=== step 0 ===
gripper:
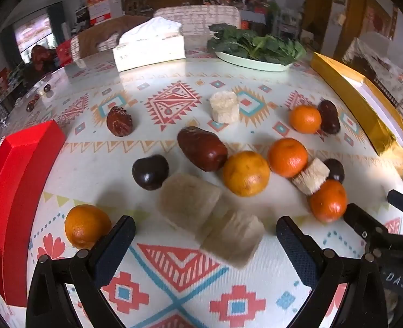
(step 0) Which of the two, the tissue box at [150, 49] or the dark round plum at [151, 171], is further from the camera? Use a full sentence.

Looking at the tissue box at [150, 49] and the dark round plum at [151, 171], the one further back is the tissue box.

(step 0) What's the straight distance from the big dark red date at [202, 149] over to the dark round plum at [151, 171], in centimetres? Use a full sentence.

Measured point to point, the big dark red date at [202, 149] and the dark round plum at [151, 171] are 4.1 centimeters apart.

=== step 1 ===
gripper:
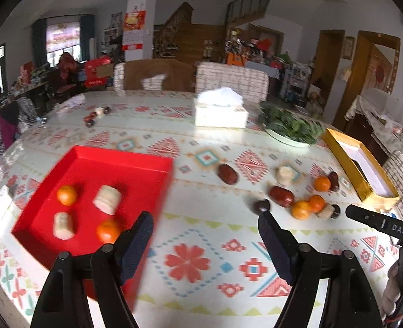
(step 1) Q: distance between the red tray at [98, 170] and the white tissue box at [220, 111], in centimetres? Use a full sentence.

Measured in 3D, the distance from the red tray at [98, 170] to the white tissue box at [220, 111] is 31.9 centimeters.

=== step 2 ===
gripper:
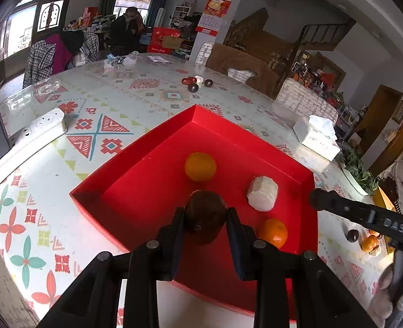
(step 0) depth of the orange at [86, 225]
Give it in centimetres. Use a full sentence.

The distance between the lens and the orange at [86, 225] is 8.4 centimeters.

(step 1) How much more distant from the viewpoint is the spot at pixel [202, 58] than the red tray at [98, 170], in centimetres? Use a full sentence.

The spot at pixel [202, 58] sits deeper in the scene than the red tray at [98, 170], by 278.8 centimeters.

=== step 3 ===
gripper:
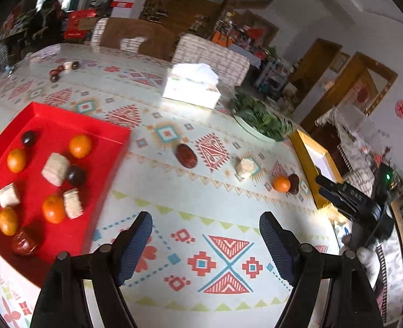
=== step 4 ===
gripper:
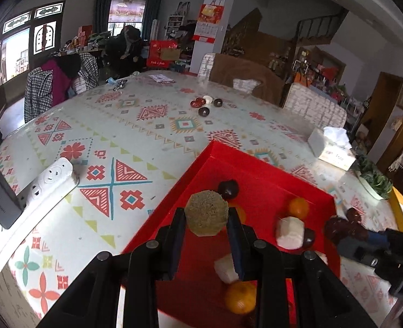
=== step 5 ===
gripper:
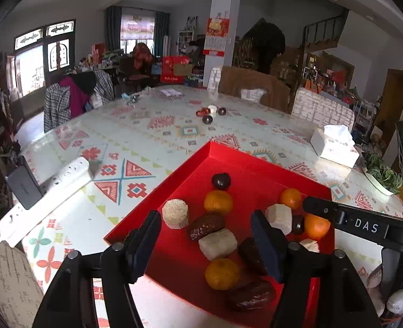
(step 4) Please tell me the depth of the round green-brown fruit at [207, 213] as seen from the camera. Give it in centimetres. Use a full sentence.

Measured from the camera, the round green-brown fruit at [207, 213] is 11.0 centimeters away.

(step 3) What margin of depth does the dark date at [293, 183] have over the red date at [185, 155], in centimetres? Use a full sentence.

The depth gap between the red date at [185, 155] and the farther dark date at [293, 183] is 7.5 centimeters.

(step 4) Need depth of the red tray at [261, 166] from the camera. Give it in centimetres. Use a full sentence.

Measured from the camera, the red tray at [261, 166] is 25.1 centimeters away.

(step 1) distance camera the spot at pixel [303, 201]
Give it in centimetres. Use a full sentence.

Measured from the camera, the spot at pixel [303, 201] is 22.9 centimeters away.

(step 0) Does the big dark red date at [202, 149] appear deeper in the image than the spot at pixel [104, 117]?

no

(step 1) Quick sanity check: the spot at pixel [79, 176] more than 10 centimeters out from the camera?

yes

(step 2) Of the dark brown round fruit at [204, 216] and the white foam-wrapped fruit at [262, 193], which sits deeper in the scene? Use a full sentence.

Of the dark brown round fruit at [204, 216] and the white foam-wrapped fruit at [262, 193], the one with the larger depth is the white foam-wrapped fruit.

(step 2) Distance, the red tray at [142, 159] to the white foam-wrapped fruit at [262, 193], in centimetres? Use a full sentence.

From the red tray at [142, 159] to the white foam-wrapped fruit at [262, 193] it is 14.9 centimeters.

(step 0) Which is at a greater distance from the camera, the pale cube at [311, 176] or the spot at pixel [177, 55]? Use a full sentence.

Of the pale cube at [311, 176] and the spot at pixel [177, 55], the one sitting further away is the spot at pixel [177, 55].

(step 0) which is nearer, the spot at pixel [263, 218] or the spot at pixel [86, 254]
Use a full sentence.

Between the spot at pixel [86, 254] and the spot at pixel [263, 218], the nearer to the camera turns out to be the spot at pixel [86, 254].

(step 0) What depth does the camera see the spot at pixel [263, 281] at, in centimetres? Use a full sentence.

Looking through the camera, the spot at pixel [263, 281] is about 8.7 centimeters away.

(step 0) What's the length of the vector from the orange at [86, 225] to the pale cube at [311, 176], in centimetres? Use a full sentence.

The actual distance between the orange at [86, 225] and the pale cube at [311, 176] is close to 16.0 centimeters.

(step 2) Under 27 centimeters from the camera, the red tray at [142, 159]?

yes

